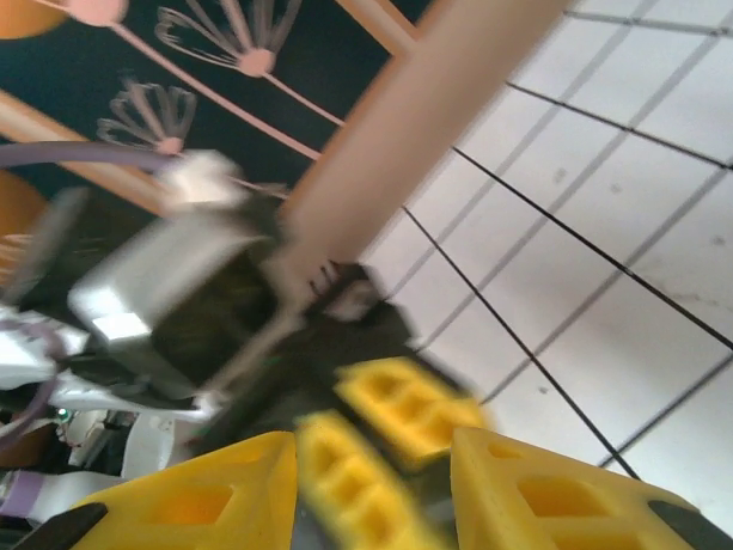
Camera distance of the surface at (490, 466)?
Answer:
About 7 cm
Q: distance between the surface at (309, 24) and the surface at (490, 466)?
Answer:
About 60 cm
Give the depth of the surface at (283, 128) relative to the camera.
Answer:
About 62 cm
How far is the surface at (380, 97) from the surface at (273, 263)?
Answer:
About 55 cm
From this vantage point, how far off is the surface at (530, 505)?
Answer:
About 7 cm
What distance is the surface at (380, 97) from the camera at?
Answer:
About 63 cm
